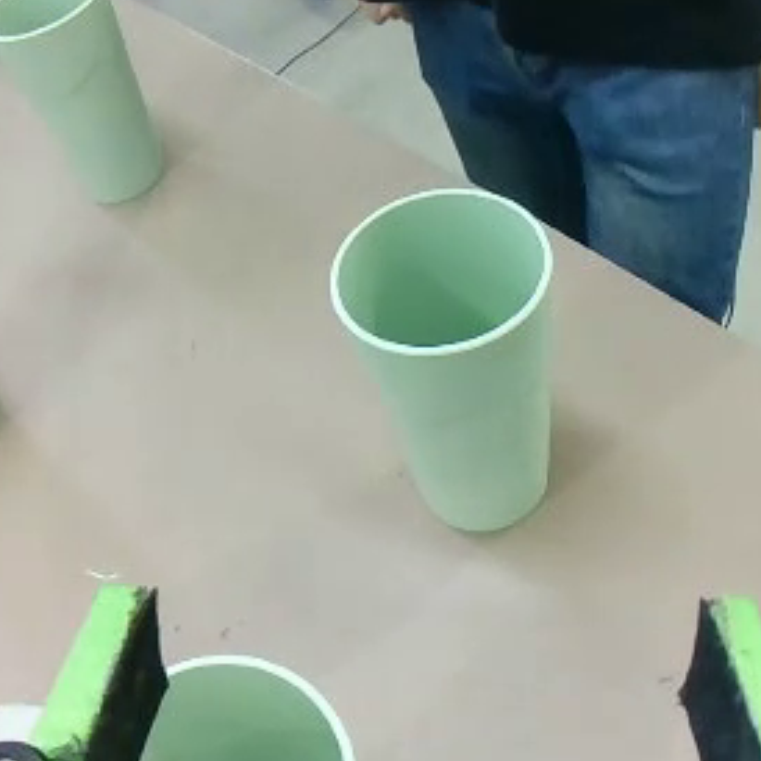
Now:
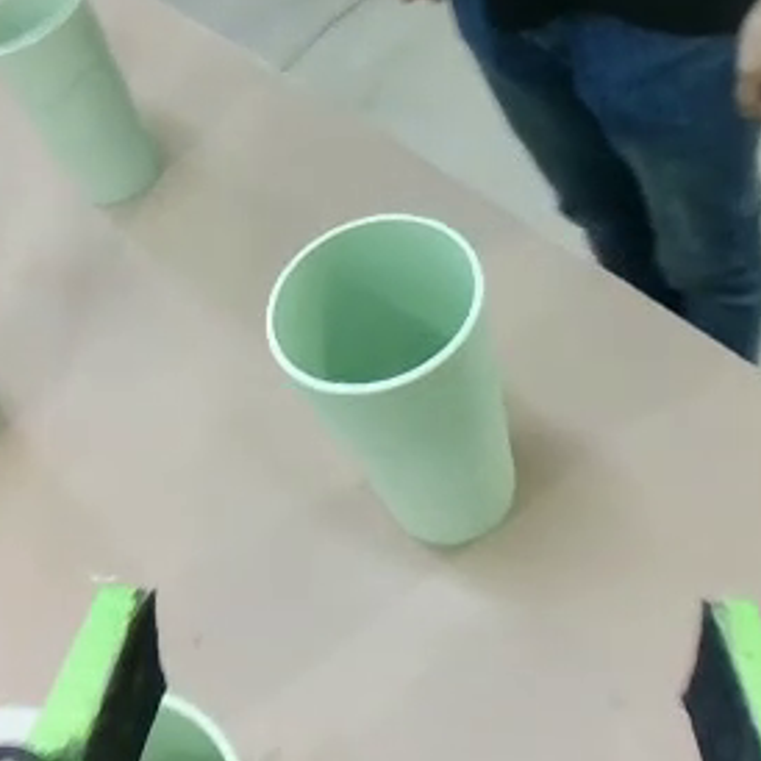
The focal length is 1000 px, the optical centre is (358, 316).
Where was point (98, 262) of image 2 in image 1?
[102, 259]
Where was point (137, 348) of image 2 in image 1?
[147, 344]
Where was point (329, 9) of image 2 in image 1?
[291, 46]
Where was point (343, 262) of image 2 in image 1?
[396, 238]
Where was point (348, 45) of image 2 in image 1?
[311, 82]
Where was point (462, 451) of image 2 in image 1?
[515, 427]
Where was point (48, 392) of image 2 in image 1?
[53, 387]
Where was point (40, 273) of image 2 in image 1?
[40, 270]
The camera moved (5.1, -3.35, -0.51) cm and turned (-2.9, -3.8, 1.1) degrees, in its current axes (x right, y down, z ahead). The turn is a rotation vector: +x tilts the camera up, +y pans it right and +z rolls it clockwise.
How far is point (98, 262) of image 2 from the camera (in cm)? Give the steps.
Match in image 1: (102, 259)
Lens distortion: small
Corrected for the turn = (102, 259) rotated by (2.9, 3.8, -1.1) degrees = (169, 213)
Parallax in x = 169 - 98 = 71 px
Pixels from centre = 169 - 358 = -189 px
Depth = (focal length × move right - pixels from centre × move ahead) / parallax = (1000 × 5.1 - (-189) × (-0.51)) / 71 = (5100 - 96.39) / 71 = 5003.61 / 71 = 70.5 cm
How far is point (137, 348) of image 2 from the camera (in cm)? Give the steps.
Match in image 1: (147, 344)
Lens distortion: small
Corrected for the turn = (147, 344) rotated by (2.9, 3.8, -1.1) degrees = (216, 297)
Parallax in x = 216 - 137 = 79 px
Pixels from centre = 216 - 358 = -142 px
Depth = (focal length × move right - pixels from centre × move ahead) / parallax = (1000 × 5.1 - (-142) × (-0.51)) / 79 = (5100 - 72.42) / 79 = 5027.58 / 79 = 63.6 cm
